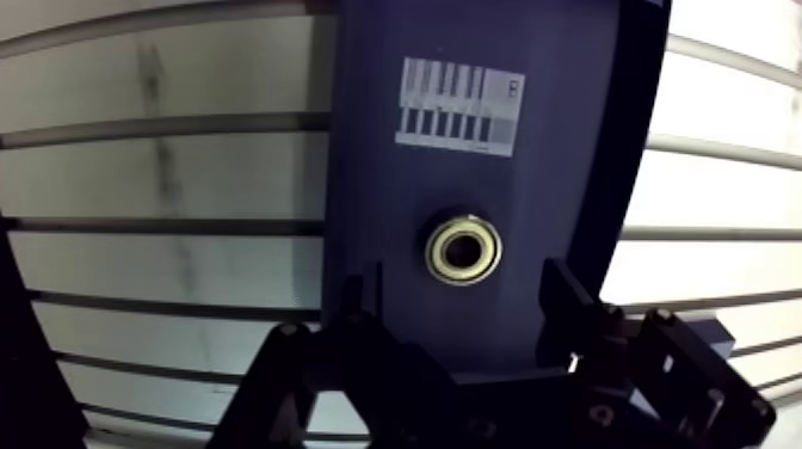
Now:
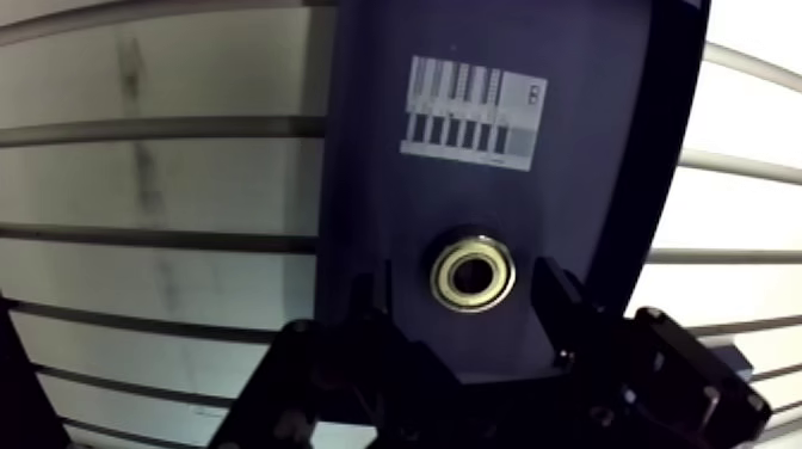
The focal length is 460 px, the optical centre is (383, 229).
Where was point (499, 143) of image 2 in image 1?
[483, 133]
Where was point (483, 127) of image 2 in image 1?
[469, 118]
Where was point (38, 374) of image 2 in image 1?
[59, 361]
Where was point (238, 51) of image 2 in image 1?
[249, 56]
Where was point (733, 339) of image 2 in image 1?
[716, 313]
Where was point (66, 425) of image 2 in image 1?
[85, 411]
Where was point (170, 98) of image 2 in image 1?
[187, 98]
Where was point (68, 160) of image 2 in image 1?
[92, 157]
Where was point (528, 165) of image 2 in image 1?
[509, 151]
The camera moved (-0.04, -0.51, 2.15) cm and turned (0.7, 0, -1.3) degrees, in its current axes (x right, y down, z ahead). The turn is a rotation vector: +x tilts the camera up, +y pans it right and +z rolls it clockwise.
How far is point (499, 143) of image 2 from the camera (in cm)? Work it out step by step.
Same point in image 1: (483, 133)
Lens distortion: small
Corrected for the turn = (483, 133) rotated by (-0.7, 0, 1.3) degrees = (485, 141)
Disparity in x = 485 - 499 = -14 px
Pixels from centre = 485 - 383 = 102 px
Depth = (focal length × move right - pixels from centre × move ahead) / disparity = (460 × (-0.04) - 102 × 2.15) / (-14) = (-18.4 - 219.3) / (-14) = -237.7 / (-14) = 17.0 cm
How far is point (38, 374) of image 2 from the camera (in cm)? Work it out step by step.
Same point in image 1: (59, 361)
Lens distortion: too large to triangulate
Depth ≈ 22.8 cm
